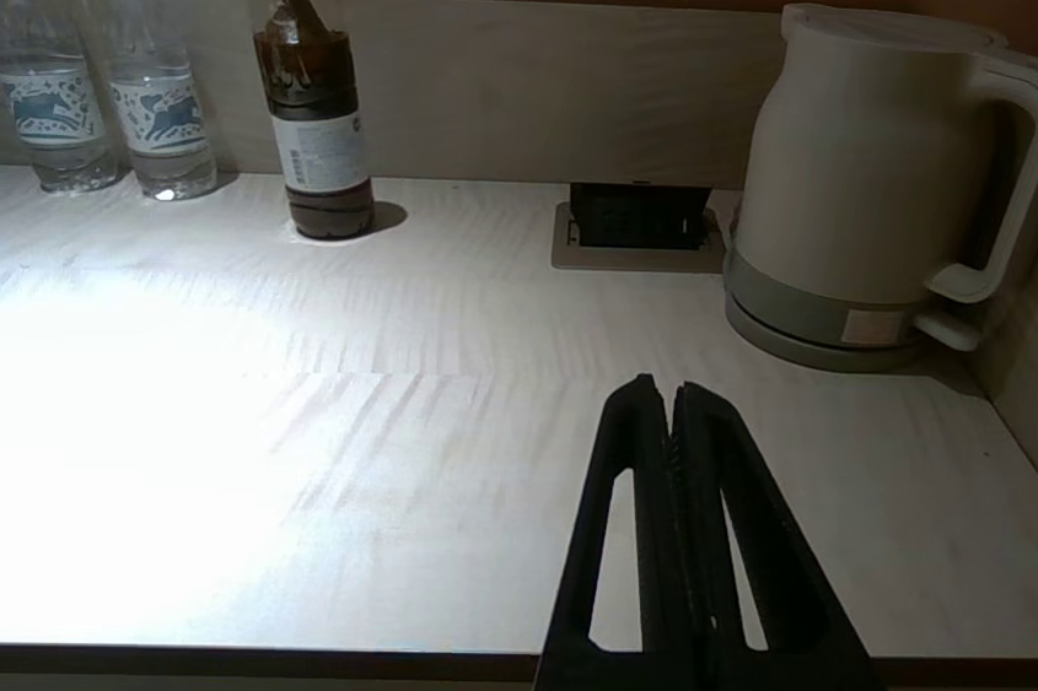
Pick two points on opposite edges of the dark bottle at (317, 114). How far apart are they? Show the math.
True span ≈ 6.0 cm
Edges: (273, 123), (358, 106)
Span in pixels = √((358 - 273)² + (123 - 106)²) = 87 px
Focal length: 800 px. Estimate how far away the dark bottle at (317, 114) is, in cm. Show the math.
Depth = focal length × true span / span in pixels = 800 × 6.0 / 87 = 55.2 cm
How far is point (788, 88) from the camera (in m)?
0.451
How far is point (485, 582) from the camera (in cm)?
35.4
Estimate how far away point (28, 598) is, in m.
0.334
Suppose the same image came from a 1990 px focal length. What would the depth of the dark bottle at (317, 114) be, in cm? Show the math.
Depth = focal length × true span / span in pixels = 1990 × 6.0 / 87 = 137.2 cm
